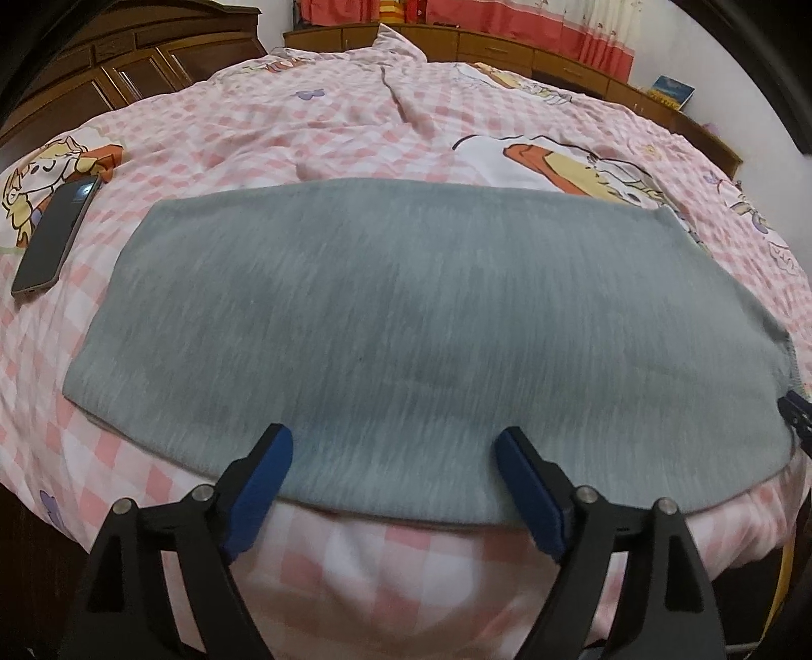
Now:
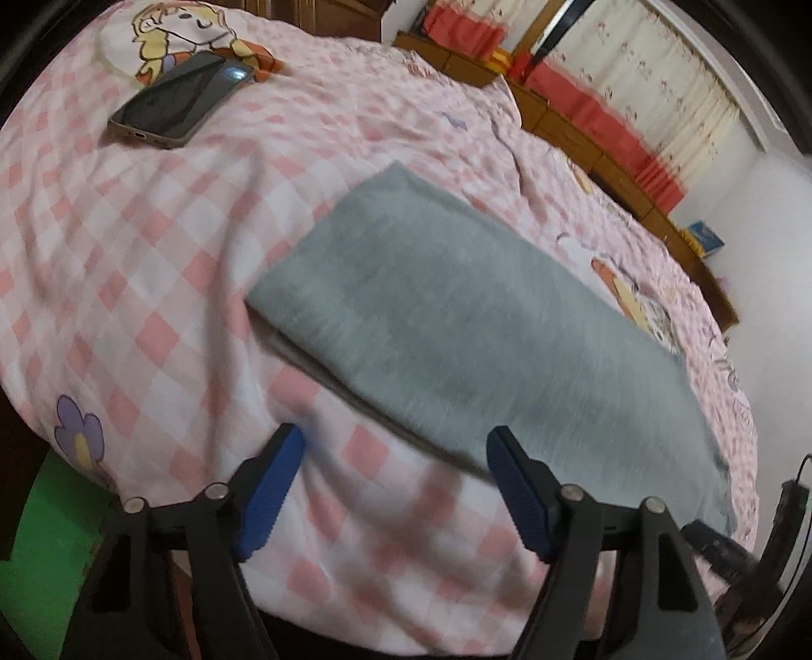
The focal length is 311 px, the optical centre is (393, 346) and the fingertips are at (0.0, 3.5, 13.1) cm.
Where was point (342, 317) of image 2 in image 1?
[112, 385]
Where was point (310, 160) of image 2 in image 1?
[98, 254]
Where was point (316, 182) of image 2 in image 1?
[97, 273]
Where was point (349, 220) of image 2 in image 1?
[113, 295]
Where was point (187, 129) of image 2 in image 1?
[57, 265]
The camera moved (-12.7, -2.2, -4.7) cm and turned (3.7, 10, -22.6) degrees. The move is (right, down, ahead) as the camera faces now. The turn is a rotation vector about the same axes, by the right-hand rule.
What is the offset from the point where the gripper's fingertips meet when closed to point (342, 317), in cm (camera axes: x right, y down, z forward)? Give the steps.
Same point in image 1: (112, 385)
Lens distortion: too large to triangulate
Estimated depth ≈ 12.5 cm
Right of the camera = (x − centre x) × depth ÷ focal length = (342 − 393) × 12.5 ÷ 311 = -2.0 cm
Down from the camera = (y − centre y) × depth ÷ focal length = (317 − 346) × 12.5 ÷ 311 = -1.2 cm
From the fingertips = (right, down, depth) − fingertips = (-2.0, -1.2, 12.5) − (0.0, 3.5, 13.1) = (-2.0, -4.7, -0.6) cm
Is that point where the fingertips would close? no
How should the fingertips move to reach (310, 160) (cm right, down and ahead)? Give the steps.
Same point in image 1: (98, 254)
Lens distortion: too large to triangulate
Estimated depth ≈ 14.3 cm
Right of the camera ≈ -4.5 cm
Down from the camera ≈ -10.1 cm
From the fingertips = (right, down, depth) − fingertips = (-4.5, -10.1, 14.3) − (0.0, 3.5, 13.1) = (-4.5, -13.6, 1.2) cm
Is that point where the fingertips would close? no
